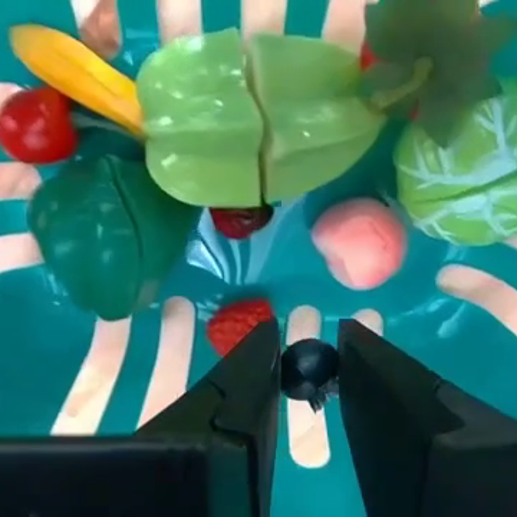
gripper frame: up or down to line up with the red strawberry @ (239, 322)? down
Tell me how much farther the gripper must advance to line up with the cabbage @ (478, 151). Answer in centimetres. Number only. 3.8
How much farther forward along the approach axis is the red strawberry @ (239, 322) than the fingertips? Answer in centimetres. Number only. 6.8
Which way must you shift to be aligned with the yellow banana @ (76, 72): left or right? left
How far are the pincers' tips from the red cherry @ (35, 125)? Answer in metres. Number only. 0.115
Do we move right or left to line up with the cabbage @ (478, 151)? right
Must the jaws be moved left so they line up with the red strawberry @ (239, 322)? Yep.
